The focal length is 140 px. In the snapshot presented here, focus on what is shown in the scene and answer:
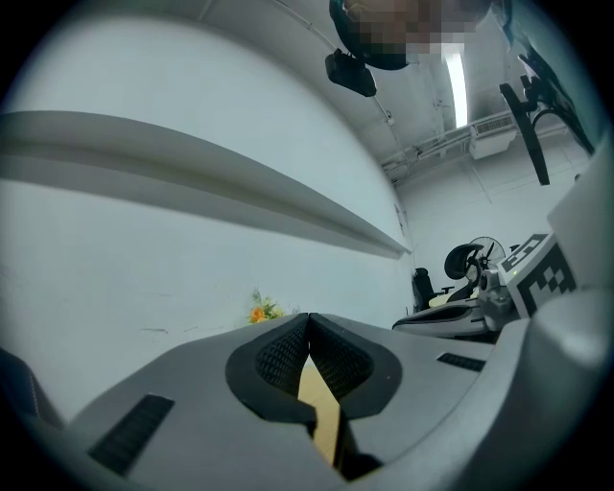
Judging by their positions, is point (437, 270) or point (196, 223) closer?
point (196, 223)

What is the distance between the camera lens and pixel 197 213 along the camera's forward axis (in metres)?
0.422

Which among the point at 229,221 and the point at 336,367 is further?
the point at 229,221

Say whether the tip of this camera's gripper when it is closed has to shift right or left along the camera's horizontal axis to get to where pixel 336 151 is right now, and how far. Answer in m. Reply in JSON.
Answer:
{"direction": "right", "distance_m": 0.213}

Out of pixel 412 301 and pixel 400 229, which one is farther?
pixel 412 301

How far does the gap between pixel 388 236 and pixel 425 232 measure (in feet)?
6.762

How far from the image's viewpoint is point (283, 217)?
68.8 centimetres

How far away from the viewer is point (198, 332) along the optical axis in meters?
0.346

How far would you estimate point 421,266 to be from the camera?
2584 millimetres

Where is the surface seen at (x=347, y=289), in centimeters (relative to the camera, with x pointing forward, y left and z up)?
(93.5, -28.1, -30.0)

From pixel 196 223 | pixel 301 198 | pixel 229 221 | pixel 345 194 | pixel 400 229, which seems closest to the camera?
pixel 196 223

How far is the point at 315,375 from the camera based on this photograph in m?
0.471

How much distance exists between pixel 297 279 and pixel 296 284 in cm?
2.3

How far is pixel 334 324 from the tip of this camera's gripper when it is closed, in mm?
25

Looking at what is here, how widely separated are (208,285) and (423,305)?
3.368m

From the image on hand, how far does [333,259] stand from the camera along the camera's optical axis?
0.892 m

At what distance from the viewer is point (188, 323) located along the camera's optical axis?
1.097ft

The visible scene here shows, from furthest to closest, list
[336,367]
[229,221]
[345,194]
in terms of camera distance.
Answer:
[345,194]
[229,221]
[336,367]

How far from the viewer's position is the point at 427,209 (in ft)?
8.485

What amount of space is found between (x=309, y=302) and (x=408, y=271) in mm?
2626

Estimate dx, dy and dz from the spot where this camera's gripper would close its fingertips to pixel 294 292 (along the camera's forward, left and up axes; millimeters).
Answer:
(524, 63, -160)

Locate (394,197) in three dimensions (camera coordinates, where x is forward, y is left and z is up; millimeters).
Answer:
(2523, -1749, 949)

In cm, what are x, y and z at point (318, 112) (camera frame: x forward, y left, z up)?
(95.3, -9.8, 110.4)

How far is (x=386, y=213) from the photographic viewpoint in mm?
1556

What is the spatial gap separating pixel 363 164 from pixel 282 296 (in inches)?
61.97

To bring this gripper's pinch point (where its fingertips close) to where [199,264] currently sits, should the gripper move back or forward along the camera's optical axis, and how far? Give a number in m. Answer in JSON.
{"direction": "forward", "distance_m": 0.291}

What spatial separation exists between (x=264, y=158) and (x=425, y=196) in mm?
3659
